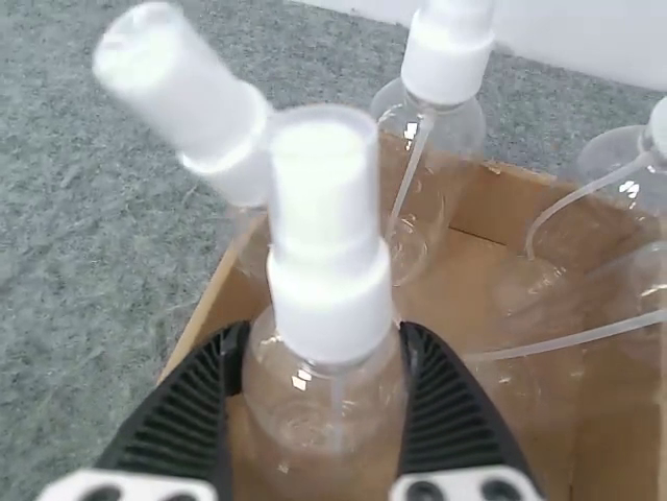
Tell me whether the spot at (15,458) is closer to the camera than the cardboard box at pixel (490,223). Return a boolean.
true
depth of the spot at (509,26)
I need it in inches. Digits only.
11.9
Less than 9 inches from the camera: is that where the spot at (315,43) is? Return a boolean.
false
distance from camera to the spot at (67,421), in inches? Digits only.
7.4
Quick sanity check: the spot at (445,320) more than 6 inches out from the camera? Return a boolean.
true
